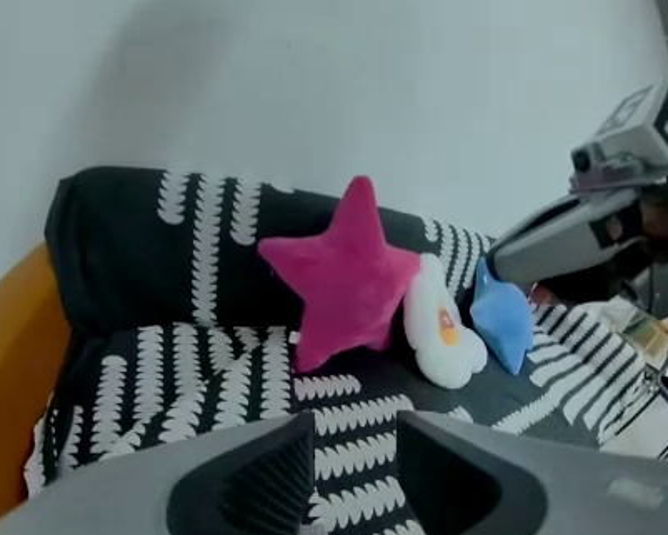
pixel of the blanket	<234, 367>
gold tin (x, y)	not visible
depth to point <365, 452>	32.0 cm
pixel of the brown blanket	not visible
